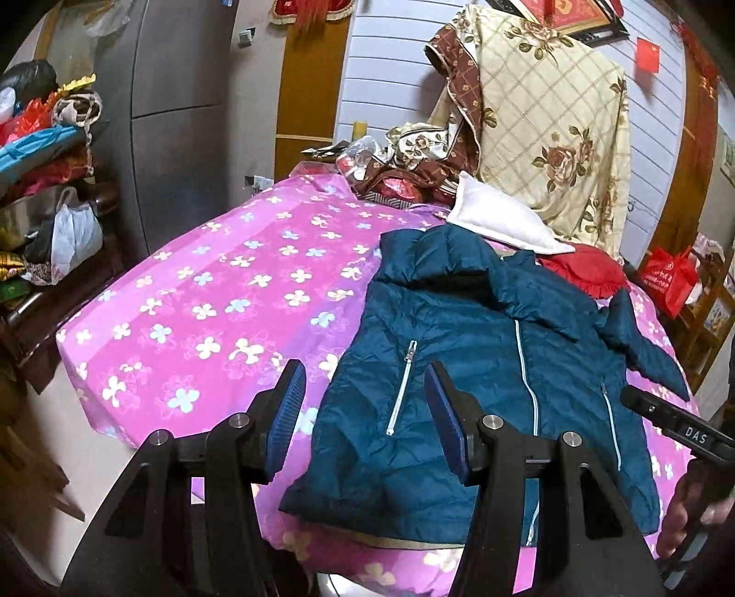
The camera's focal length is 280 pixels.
what is distance of the spot at pixel <163, 380> to the camera
approx. 11 inches
If you stretched a string from the spot at pixel <524, 101> straight to the spot at pixel <163, 380>, how long would it be?
approx. 53 inches
Need depth of the spot at pixel <270, 420> from the camera.
approx. 3 inches
Between the spot at pixel <201, 204> and the spot at pixel <243, 262>, which is at greater depth?
the spot at pixel <201, 204>
